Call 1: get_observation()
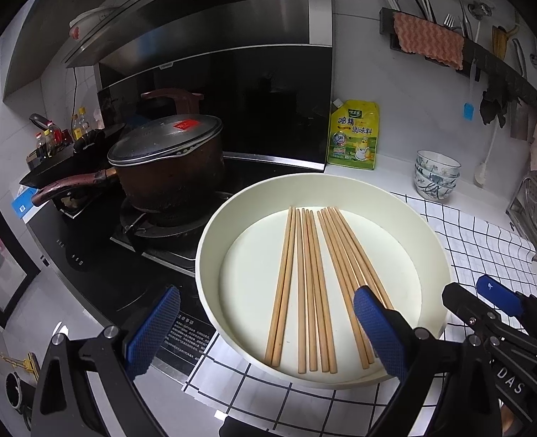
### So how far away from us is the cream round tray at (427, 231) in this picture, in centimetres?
It's 23.5 cm away.

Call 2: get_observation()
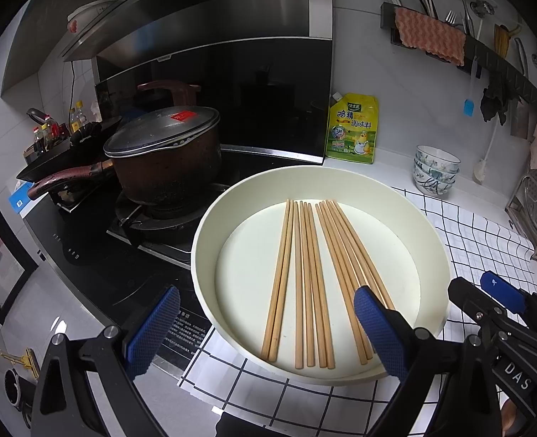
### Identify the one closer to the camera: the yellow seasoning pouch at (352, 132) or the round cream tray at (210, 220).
Looks like the round cream tray.

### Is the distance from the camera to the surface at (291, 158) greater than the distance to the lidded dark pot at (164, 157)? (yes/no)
Yes

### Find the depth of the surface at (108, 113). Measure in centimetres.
63.5 cm.

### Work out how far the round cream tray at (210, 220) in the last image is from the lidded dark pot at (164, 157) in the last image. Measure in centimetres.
Roughly 10.4 cm in a straight line.

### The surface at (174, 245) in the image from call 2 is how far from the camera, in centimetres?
About 31.0 cm.

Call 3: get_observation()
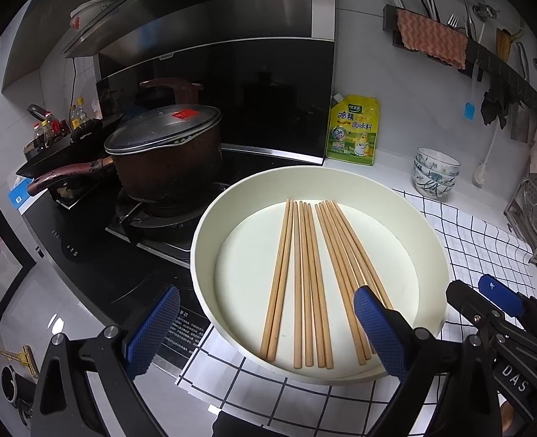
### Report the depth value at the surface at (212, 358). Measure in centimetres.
I'd estimate 18.5 cm.

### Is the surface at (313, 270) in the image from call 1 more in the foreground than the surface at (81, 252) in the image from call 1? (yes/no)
Yes

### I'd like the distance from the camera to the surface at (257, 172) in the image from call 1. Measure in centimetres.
Around 52.0 cm.

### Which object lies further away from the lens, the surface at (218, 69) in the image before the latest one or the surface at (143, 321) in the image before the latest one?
The surface at (218, 69) in the image before the latest one is the farther one.

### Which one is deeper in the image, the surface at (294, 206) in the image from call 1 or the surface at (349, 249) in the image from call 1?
Farther: the surface at (294, 206) in the image from call 1

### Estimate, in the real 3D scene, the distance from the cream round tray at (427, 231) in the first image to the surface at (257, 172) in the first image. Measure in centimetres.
Around 39.3 cm.

